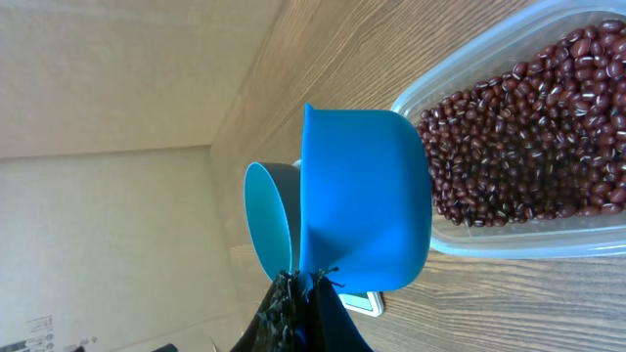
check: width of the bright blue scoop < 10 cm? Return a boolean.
True

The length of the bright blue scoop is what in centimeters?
6.9

